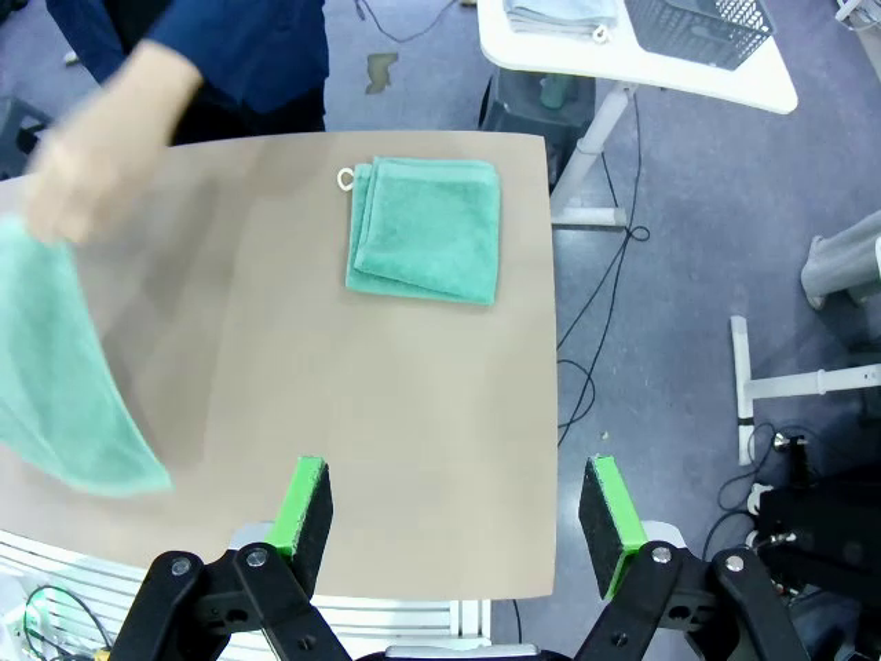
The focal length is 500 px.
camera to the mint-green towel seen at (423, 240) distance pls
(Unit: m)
0.582 m from the camera.
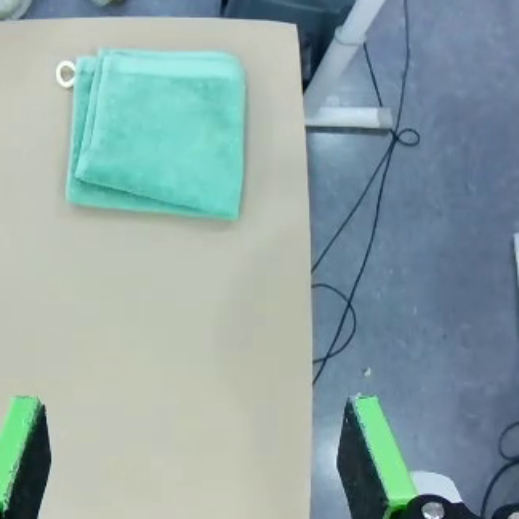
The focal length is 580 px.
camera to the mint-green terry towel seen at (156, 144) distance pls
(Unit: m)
0.582 m from the camera.
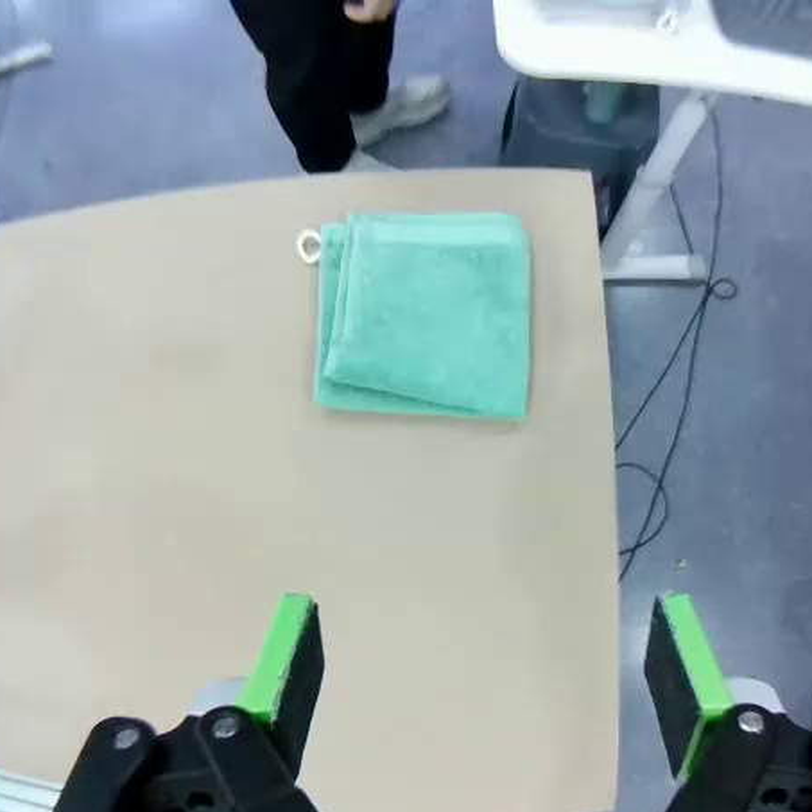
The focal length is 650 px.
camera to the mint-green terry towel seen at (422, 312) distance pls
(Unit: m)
0.536 m from the camera.
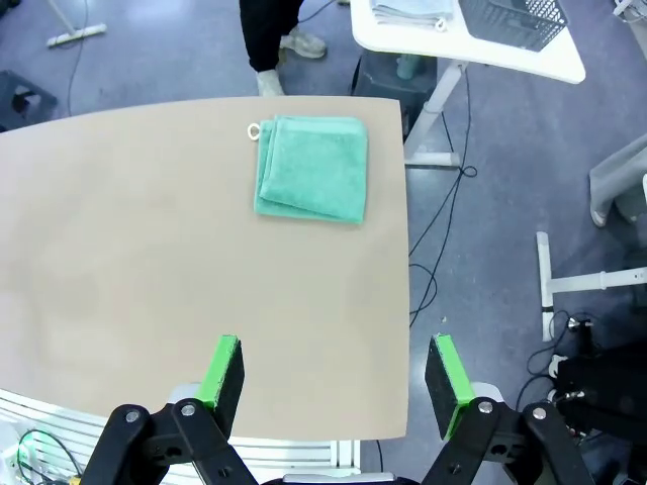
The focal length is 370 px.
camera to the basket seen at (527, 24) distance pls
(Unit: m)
0.598 m from the camera.
